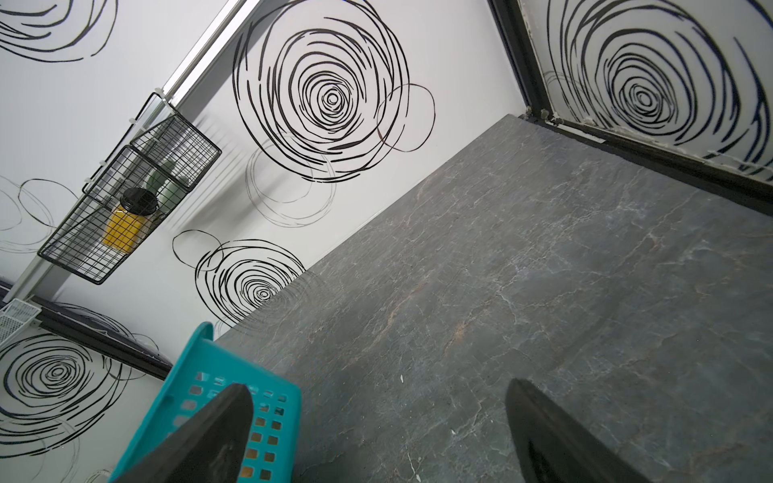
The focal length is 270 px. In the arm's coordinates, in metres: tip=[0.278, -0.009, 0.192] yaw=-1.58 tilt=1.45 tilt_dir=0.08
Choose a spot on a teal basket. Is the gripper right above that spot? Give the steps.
Teal basket: at (194, 384)
Where the gripper would land: below the picture
Offset right in the picture ~ -0.217 m
Offset up in the picture ~ 0.077 m
Picture right, in the arm's axes = (cos(yaw), sin(yaw)) = (cos(-1.58), sin(-1.58)) = (-0.009, -1.000)
Picture up, in the arm's axes = (-sin(yaw), cos(yaw)) = (1.000, -0.009)
Move = offset right * picture right + offset up * picture up = -0.217 * (-0.009, -1.000) + 0.077 * (1.000, -0.009) = (0.079, 0.216) m
Target = tip + move = (0.278, -0.009) + (0.079, 0.216) = (0.357, 0.207) m
Length of the move = sqrt(0.079**2 + 0.216**2) = 0.230 m
Lined up (within 0.02 m)? 0.230 >= 0.02, so no
